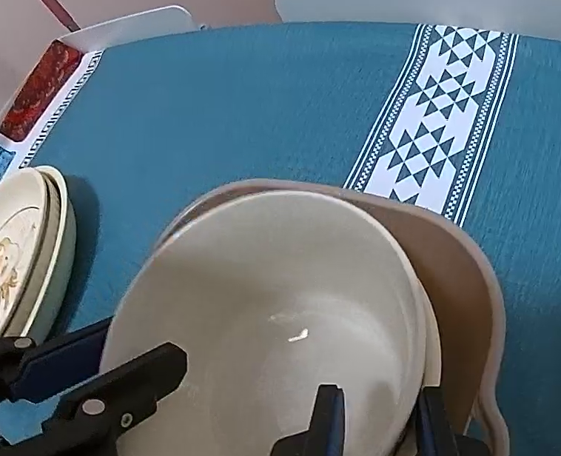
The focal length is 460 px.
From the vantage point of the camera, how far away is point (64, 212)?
30.5cm

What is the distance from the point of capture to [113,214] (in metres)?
0.334

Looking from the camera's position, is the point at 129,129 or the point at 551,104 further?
the point at 129,129

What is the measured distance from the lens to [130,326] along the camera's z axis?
0.151 metres

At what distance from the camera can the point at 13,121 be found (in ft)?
1.651

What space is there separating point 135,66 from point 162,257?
357 mm

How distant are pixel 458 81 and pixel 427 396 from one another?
0.718 ft

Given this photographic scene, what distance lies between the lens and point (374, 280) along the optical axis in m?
0.138

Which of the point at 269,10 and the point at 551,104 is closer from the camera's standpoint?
the point at 551,104

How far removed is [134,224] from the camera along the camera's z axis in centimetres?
31.6

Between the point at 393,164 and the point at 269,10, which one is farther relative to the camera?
the point at 269,10

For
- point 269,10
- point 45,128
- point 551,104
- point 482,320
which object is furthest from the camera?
point 269,10

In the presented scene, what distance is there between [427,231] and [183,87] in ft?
0.974

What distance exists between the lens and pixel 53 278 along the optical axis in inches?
11.42

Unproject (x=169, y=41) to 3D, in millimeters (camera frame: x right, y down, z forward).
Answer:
(-120, -191, 432)

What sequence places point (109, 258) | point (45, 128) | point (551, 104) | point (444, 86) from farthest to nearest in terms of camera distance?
1. point (45, 128)
2. point (109, 258)
3. point (444, 86)
4. point (551, 104)

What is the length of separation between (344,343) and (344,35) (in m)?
0.251

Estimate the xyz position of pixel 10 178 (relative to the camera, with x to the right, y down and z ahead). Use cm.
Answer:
(-25.2, -5.2, 36.5)

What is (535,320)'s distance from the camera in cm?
17.2

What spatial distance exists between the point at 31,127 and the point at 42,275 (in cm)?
30.3

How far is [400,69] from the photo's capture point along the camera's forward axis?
281 mm

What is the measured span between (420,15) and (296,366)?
0.838 ft

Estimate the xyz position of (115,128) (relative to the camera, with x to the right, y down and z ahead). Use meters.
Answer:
(-0.154, -0.093, 0.395)
